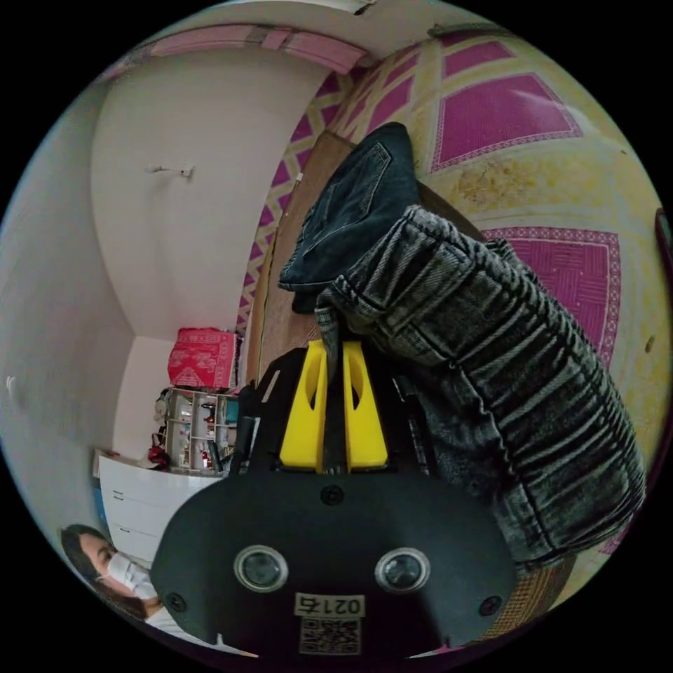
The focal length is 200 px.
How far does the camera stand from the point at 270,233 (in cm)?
196.1

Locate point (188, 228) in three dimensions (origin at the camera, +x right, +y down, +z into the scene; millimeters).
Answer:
(-1688, -1278, 1660)

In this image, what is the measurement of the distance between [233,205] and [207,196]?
0.31m

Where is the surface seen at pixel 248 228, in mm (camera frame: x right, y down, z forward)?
(-990, -1248, 1869)

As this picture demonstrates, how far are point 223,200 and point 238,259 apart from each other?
0.78 m

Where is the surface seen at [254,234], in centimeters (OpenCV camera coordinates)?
(-94.3, -120.5, 193.6)

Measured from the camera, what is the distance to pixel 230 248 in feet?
6.66

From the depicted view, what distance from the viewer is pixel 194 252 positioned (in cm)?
193.5

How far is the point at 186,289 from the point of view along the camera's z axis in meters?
2.37

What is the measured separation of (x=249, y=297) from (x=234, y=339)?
926mm

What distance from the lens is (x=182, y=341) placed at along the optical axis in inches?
116.06

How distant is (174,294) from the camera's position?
237.0 cm

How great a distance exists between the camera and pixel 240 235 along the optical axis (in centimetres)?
191.5

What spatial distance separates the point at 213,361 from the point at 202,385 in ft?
1.50

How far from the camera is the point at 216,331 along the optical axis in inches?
124.44

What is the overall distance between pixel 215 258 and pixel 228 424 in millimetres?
2645

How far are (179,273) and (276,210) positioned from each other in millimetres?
1628

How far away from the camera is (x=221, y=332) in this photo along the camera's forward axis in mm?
3174
